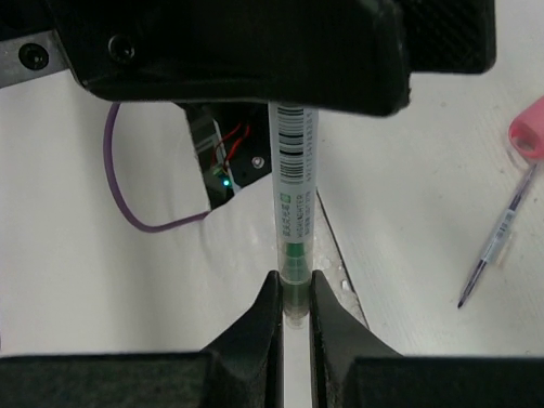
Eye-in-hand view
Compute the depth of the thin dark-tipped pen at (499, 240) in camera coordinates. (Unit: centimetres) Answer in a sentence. From where the picture was taken, the thin dark-tipped pen at (499, 240) is about 34.5 cm away.
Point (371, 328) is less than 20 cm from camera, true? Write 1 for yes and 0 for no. 0
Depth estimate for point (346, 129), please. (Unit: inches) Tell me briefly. Point (346, 129) sits 17.3 in from the camera.
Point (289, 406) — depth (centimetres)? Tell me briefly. In camera coordinates, point (289, 406) has a depth of 38.9 cm.
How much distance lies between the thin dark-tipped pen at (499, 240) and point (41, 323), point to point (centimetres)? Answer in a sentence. The distance from the thin dark-tipped pen at (499, 240) to point (41, 323) is 56.7 cm.
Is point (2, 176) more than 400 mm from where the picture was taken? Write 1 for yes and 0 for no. 1
